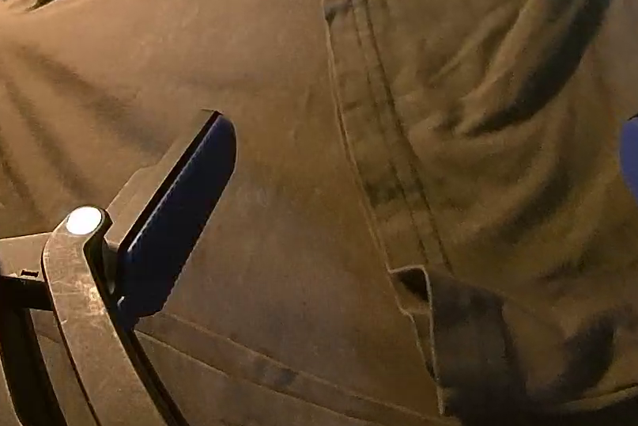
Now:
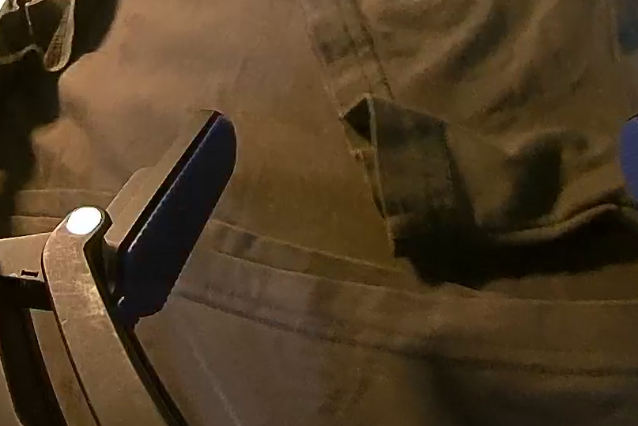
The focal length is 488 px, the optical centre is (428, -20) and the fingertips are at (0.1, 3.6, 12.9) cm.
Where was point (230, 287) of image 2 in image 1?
[272, 420]
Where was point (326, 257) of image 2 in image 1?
[372, 403]
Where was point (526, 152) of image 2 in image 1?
[581, 334]
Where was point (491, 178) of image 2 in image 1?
[545, 357]
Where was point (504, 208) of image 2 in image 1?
[555, 384]
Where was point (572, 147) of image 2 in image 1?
[626, 326]
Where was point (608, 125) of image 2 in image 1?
out of view
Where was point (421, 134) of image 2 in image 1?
[479, 311]
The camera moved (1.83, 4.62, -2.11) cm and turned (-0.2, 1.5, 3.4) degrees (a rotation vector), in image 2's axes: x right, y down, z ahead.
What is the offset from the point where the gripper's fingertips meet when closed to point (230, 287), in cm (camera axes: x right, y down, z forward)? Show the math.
Match in image 1: (272, 420)
Lens distortion: too large to triangulate
Depth by eye ≈ 12.3 cm
Right of the camera ≈ -6.3 cm
Down from the camera ≈ 9.7 cm
Offset = (right, down, depth) − fingertips = (-6.3, 9.7, 12.3) − (0.1, 3.6, 12.9) = (-6.4, 6.1, -0.6) cm
Would closing now pinch that exact spot? no
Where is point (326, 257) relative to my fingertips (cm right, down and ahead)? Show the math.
Match in image 1: (372, 403)
Lens distortion: too large to triangulate
Depth by eye ≈ 12.7 cm
Right of the camera ≈ -3.1 cm
Down from the camera ≈ 8.3 cm
Offset = (right, down, depth) − fingertips = (-3.1, 8.3, 12.7) − (0.1, 3.6, 12.9) = (-3.2, 4.7, -0.2) cm
Would closing now pinch that exact spot? no
